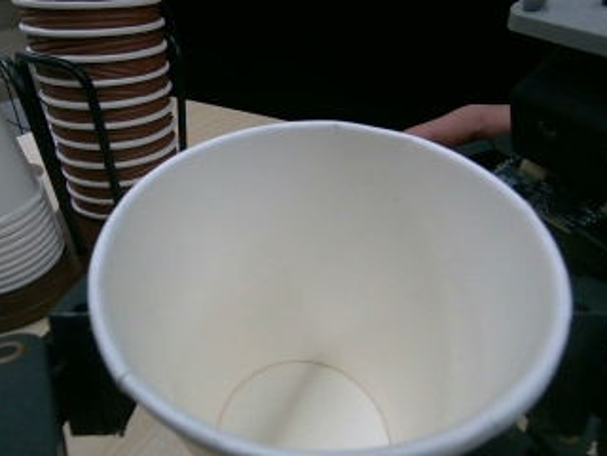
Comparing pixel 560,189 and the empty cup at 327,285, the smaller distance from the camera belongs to the empty cup at 327,285.
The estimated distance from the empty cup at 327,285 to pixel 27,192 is 209mm.
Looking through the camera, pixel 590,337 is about 67mm away.
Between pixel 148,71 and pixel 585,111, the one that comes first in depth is pixel 585,111.
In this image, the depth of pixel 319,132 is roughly 91mm.
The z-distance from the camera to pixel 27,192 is 227mm.
